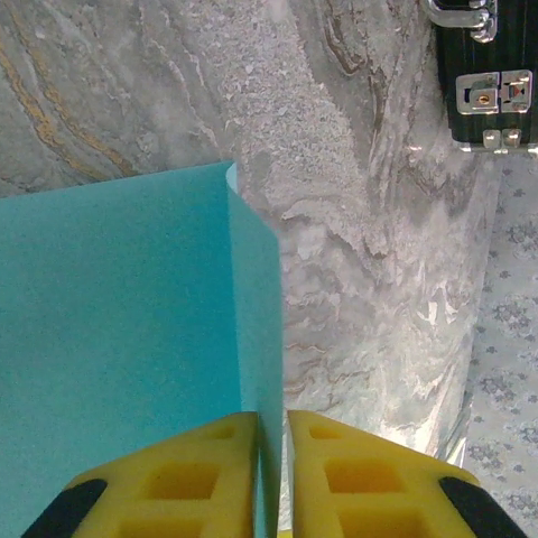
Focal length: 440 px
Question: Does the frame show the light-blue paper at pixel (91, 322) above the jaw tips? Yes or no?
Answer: Yes

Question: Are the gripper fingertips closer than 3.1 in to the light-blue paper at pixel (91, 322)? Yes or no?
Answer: Yes

